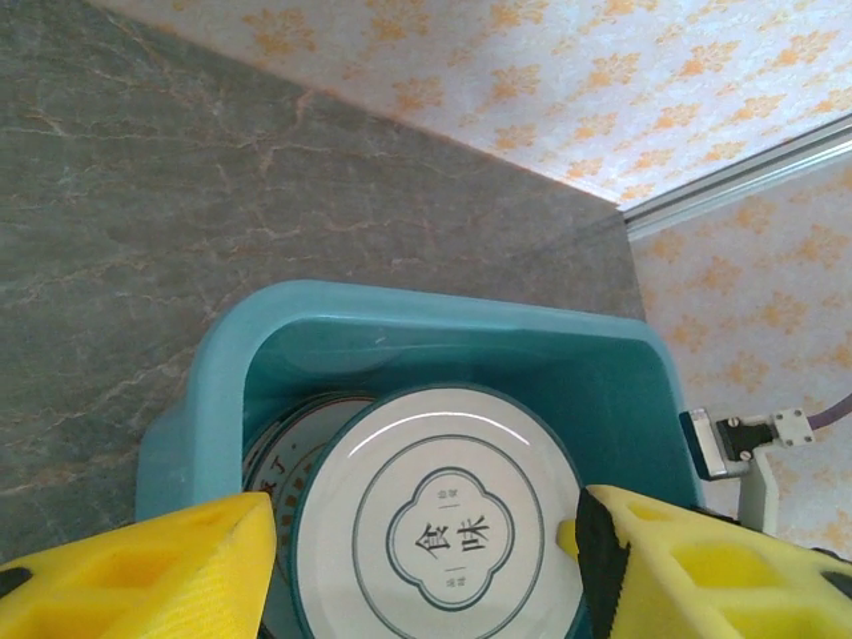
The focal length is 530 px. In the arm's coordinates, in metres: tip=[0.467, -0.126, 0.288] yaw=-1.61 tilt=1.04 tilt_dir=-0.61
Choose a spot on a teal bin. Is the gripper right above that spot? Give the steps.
Teal bin: pixel (595, 376)
Where the gripper would land: (95, 517)
Offset right in the picture ≈ 0.291 m
Offset up in the picture ≈ 0.100 m
Picture right, in the arm's axes = (cos(yaw), sin(yaw)) = (cos(-1.61), sin(-1.61)) = (-0.039, -0.999)
Picture up, in the arm's axes = (-sin(yaw), cos(yaw)) = (0.999, -0.039)
Move = offset right × picture right + offset up × picture up = 0.291 × (-0.039, -0.999) + 0.100 × (0.999, -0.039) = (0.089, -0.295) m
Goal = tip + move = (0.467, -0.126) + (0.089, -0.295) = (0.556, -0.421) m
Distance to move = √(0.089² + (-0.295)²) = 0.308 m
Lined up (within 0.02 m)? 0.308 ≥ 0.02, so no
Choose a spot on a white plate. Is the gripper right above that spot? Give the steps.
White plate: pixel (433, 509)
Where the gripper would land: (95, 517)
Offset right in the picture ≈ 0.153 m
Offset up in the picture ≈ 0.004 m
Picture right, in the arm's axes = (cos(yaw), sin(yaw)) = (cos(-1.61), sin(-1.61)) = (-0.039, -0.999)
Picture up, in the arm's axes = (-sin(yaw), cos(yaw)) = (0.999, -0.039)
Move = offset right × picture right + offset up × picture up = 0.153 × (-0.039, -0.999) + 0.004 × (0.999, -0.039) = (-0.002, -0.153) m
Goal = tip + move = (0.467, -0.126) + (-0.002, -0.153) = (0.465, -0.279) m
Distance to move = √((-0.002)² + (-0.153)²) = 0.153 m
Lined up (within 0.02 m)? 0.153 ≥ 0.02, so no
